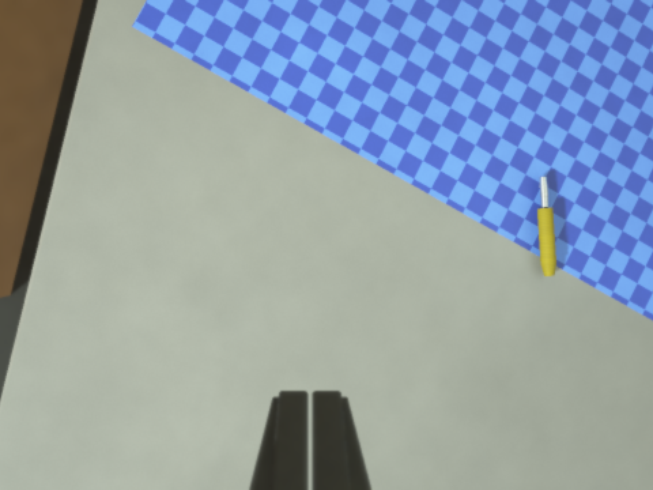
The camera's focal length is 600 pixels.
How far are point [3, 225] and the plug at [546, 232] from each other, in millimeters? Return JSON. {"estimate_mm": 873}
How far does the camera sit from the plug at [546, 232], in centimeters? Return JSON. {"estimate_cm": 34.1}
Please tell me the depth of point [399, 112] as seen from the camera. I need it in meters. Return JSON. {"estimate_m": 0.333}
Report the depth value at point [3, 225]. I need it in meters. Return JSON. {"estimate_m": 0.938}
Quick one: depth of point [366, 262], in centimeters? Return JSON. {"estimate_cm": 33.0}
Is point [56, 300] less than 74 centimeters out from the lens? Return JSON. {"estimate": true}
